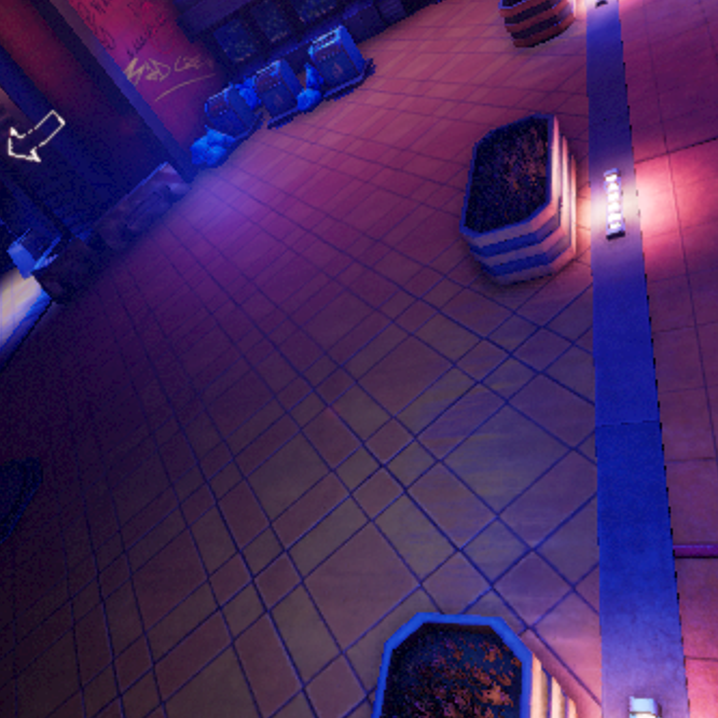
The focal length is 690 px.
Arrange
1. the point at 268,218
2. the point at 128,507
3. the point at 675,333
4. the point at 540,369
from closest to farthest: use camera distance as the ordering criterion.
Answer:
the point at 675,333 < the point at 540,369 < the point at 128,507 < the point at 268,218

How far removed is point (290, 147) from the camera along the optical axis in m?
15.0

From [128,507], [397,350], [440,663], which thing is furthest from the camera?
[128,507]

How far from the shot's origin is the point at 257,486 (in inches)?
320

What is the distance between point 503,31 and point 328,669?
1177 cm

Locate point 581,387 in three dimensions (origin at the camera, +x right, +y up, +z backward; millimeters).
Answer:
(1989, -213, -6906)

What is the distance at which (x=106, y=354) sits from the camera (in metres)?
12.6

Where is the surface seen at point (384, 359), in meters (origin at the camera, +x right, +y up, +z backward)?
(0.25, 0.04, -8.54)

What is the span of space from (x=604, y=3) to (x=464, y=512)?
9.53 metres

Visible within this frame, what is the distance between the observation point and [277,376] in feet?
30.8

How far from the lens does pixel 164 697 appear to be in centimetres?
679

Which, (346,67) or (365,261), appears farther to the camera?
(346,67)

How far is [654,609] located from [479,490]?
1.70 meters

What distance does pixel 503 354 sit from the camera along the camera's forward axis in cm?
765

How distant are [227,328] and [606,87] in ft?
21.6

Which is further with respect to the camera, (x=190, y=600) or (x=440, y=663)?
(x=190, y=600)

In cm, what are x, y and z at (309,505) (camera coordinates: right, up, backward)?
(-58, -152, -755)

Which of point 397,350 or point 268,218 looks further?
point 268,218

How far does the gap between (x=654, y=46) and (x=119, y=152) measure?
12.4 metres

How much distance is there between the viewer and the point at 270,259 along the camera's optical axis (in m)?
11.8

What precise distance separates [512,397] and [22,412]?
982 centimetres

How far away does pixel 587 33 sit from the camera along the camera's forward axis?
11451mm

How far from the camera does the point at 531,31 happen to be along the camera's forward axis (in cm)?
1191
